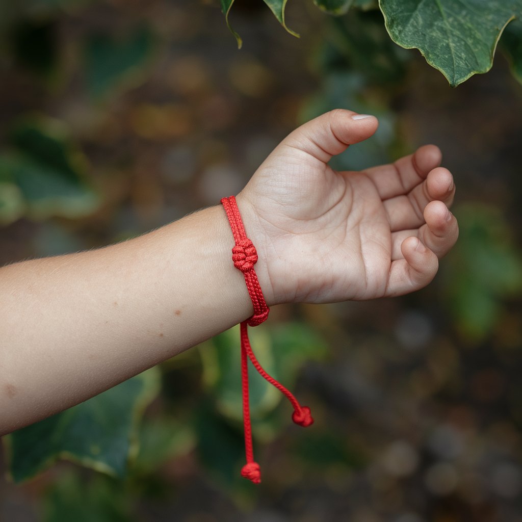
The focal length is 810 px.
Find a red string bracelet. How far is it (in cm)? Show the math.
Pixel: (259, 317)
Edges: (232, 196), (259, 481)
Span in the image = √((259 - 232)² + (481 - 196)²) = 286 px
Real span ≈ 11.5 cm
Distance from the camera = focal length · real span / span in the image = 810 · 11.5 / 286 = 32.6 cm
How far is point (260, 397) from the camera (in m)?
0.399
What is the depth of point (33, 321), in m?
0.316
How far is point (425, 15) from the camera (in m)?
0.302
